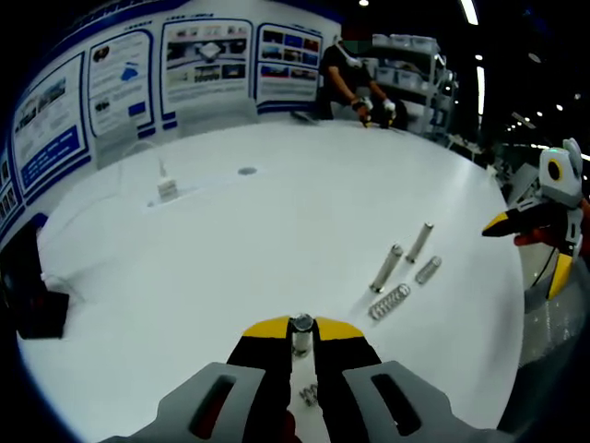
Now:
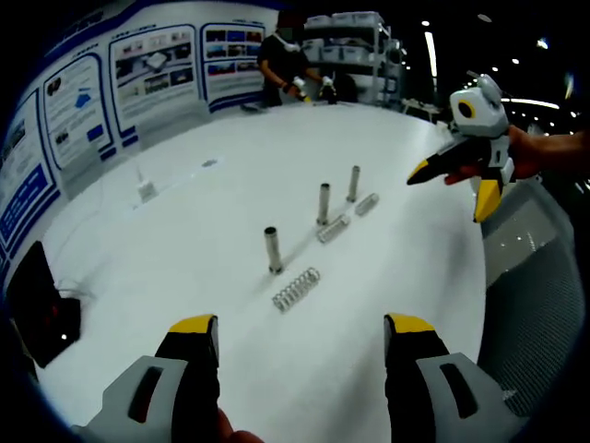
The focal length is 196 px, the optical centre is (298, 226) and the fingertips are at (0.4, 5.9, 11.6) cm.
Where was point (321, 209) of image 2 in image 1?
[380, 275]
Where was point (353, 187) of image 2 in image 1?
[418, 247]
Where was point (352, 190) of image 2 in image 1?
[415, 250]
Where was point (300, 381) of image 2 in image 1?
out of view
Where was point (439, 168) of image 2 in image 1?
[515, 225]
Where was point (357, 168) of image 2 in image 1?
[428, 227]
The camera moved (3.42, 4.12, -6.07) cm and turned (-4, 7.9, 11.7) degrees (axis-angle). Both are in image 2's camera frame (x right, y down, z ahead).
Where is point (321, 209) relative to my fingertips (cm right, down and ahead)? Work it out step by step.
Same point in image 1: (380, 275)
Lens distortion: too large to triangulate
Estimated depth ≈ 24.5 cm
Right of the camera = (x - centre x) · depth / focal length = (321 - 298) · 24.5 / 196 = 2.9 cm
Down from the camera = (y - centre y) · depth / focal length = (209 - 226) · 24.5 / 196 = -2.1 cm
From the fingertips = (right, down, depth) - fingertips = (2.9, -2.1, 24.5) - (0.4, 5.9, 11.6) = (2.5, -8.0, 12.9) cm
Between the fingers? no
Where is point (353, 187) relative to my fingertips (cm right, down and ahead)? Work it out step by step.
Same point in image 1: (418, 247)
Lens distortion: too large to triangulate
Estimated depth ≈ 28.5 cm
Right of the camera ≈ 8.4 cm
Down from the camera ≈ -5.8 cm
From the fingertips = (right, down, depth) - fingertips = (8.4, -5.8, 28.5) - (0.4, 5.9, 11.6) = (8.0, -11.7, 16.9) cm
Between the fingers? no
